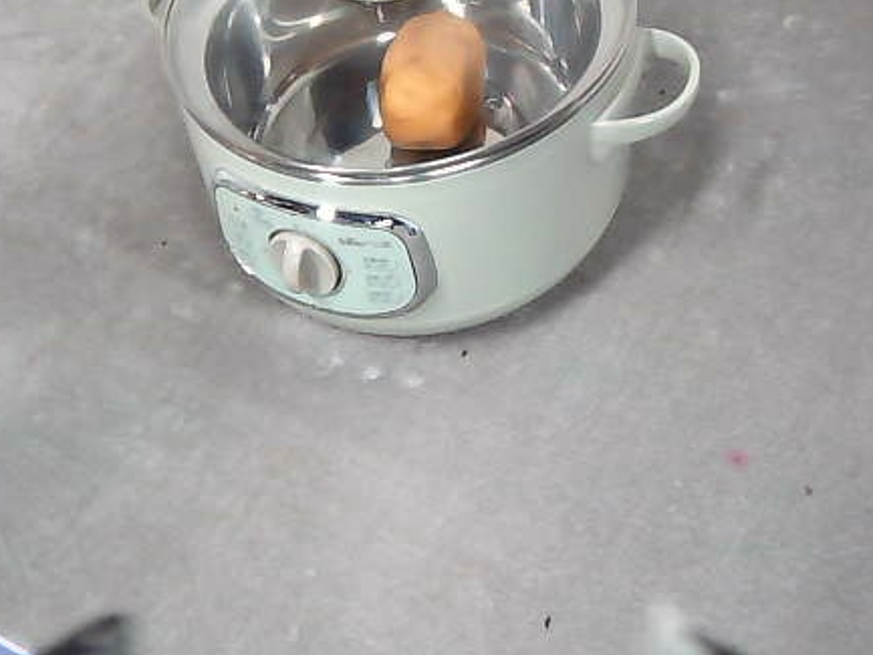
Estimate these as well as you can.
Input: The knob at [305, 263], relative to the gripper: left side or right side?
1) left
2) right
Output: 1
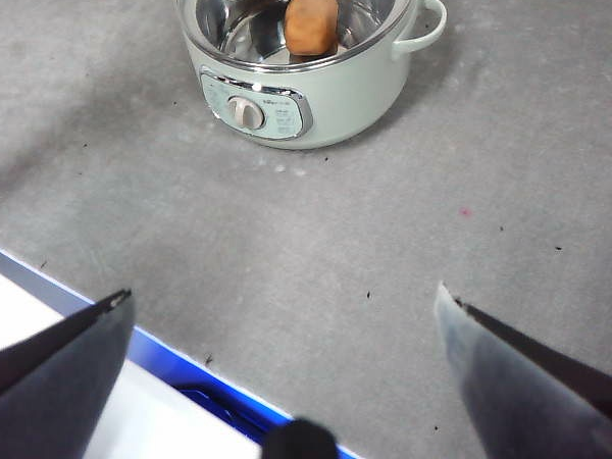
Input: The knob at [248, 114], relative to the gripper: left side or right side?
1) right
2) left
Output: 2
